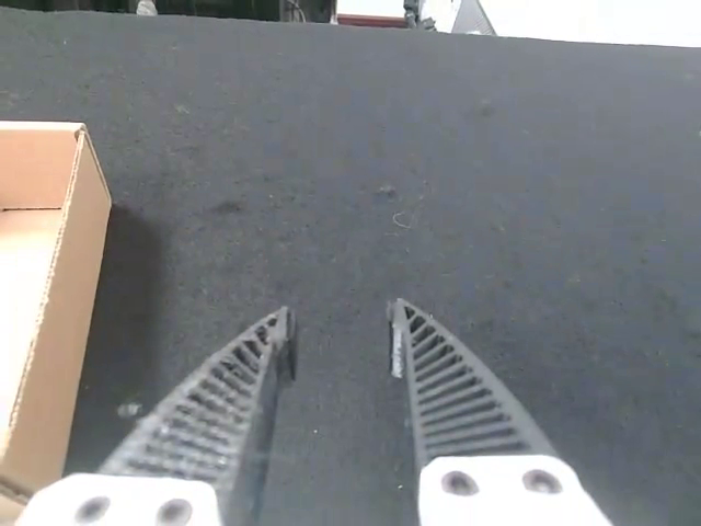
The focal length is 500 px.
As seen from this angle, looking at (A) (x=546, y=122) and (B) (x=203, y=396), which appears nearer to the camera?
(B) (x=203, y=396)

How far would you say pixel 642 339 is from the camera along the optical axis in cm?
23.3

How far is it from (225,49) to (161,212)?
0.149 meters

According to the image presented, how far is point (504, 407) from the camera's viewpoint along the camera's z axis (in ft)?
0.315

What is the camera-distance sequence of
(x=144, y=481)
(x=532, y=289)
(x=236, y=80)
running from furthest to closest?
(x=236, y=80) → (x=532, y=289) → (x=144, y=481)

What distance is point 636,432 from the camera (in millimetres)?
206

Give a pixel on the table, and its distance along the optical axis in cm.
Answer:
(438, 164), 29.3 cm

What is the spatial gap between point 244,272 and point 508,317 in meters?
0.127

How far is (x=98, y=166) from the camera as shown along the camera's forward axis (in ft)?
0.751

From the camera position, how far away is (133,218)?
25.0 centimetres

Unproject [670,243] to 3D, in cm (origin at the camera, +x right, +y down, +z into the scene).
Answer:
(17.6, -0.7, 26.9)

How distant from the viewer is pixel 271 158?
285mm

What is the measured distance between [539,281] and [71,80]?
0.987ft

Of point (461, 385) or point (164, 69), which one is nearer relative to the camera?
point (461, 385)

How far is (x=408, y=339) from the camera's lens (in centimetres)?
11.9

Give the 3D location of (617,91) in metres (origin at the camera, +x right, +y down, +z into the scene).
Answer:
(0.192, -0.116, 0.351)

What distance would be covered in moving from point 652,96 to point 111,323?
1.222ft

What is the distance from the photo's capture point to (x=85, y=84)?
0.311 meters
